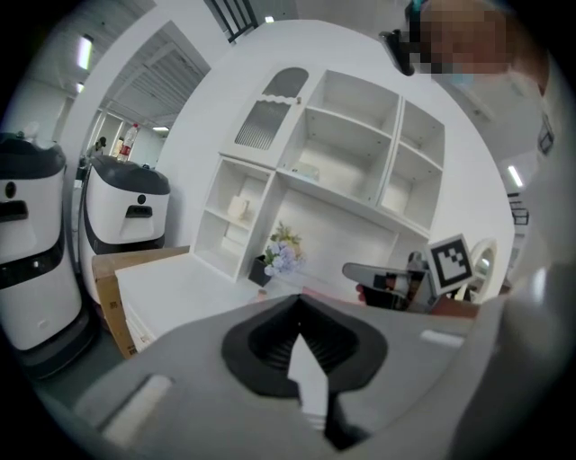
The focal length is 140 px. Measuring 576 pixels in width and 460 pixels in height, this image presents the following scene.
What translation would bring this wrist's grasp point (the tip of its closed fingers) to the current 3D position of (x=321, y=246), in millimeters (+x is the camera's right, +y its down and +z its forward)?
(165, 49, 650)

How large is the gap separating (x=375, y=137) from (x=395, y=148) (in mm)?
105

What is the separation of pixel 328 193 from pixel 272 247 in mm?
326

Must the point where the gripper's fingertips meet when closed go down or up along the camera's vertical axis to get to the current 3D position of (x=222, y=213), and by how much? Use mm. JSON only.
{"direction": "up", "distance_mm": 126}

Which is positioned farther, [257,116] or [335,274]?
[335,274]

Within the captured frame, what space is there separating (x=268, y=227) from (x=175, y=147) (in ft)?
3.931

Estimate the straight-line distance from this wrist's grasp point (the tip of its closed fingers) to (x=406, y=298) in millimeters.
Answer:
169

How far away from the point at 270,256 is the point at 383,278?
45.2 centimetres

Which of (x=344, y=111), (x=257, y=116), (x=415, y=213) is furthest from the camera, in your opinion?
(x=344, y=111)

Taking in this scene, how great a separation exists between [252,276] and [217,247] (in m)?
0.330

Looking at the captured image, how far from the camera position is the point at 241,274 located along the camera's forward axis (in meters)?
0.607

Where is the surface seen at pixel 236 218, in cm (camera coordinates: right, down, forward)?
(-25.6, -4.7, 60.2)

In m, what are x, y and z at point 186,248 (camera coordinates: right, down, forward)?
(-0.682, 0.128, 0.752)

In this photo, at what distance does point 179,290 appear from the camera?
1.229 ft

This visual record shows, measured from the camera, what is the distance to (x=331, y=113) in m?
0.467

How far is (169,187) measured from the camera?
74.3cm

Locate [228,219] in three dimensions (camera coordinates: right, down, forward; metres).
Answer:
(-0.282, -0.041, 0.572)

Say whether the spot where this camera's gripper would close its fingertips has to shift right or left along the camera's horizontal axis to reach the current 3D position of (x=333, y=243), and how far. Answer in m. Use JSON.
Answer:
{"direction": "right", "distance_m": 0.231}

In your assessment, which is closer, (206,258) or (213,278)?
(213,278)

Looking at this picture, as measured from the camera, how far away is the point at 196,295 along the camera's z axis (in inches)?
15.71

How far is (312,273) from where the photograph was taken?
2.538ft

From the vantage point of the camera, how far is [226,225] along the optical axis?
31.73 inches

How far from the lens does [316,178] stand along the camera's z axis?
59.2 centimetres

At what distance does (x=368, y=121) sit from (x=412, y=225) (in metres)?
0.696

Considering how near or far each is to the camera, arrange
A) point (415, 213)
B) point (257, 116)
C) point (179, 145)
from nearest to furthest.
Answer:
1. point (257, 116)
2. point (415, 213)
3. point (179, 145)

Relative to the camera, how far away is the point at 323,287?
764mm
